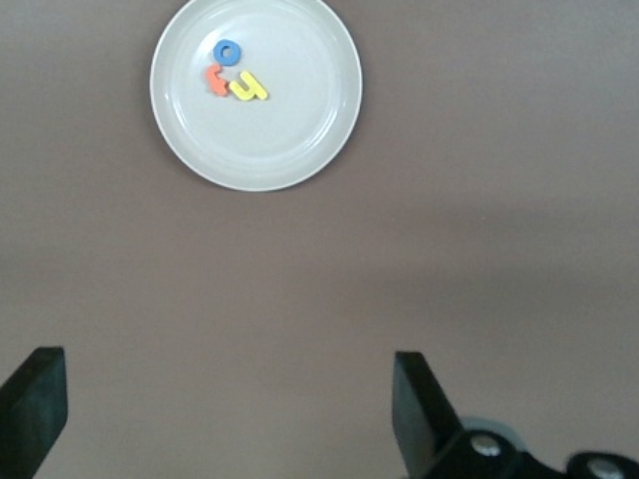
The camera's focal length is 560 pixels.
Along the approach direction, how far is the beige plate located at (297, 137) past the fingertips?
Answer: Approximately 15.3 in.
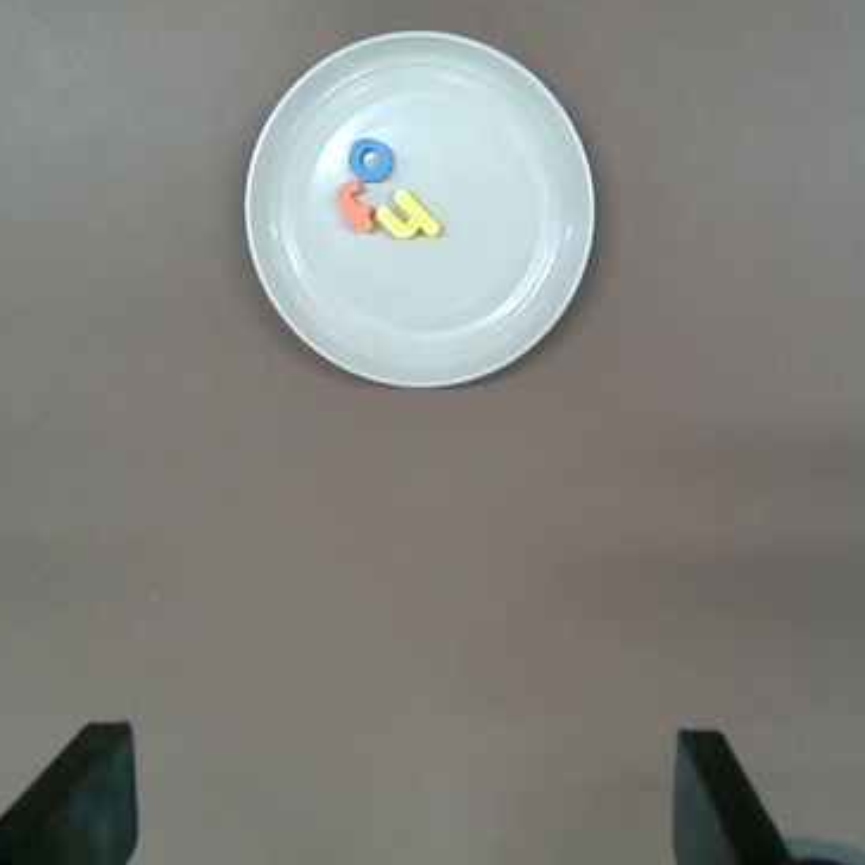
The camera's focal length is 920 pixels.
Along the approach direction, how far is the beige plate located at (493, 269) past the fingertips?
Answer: Approximately 15.6 in.
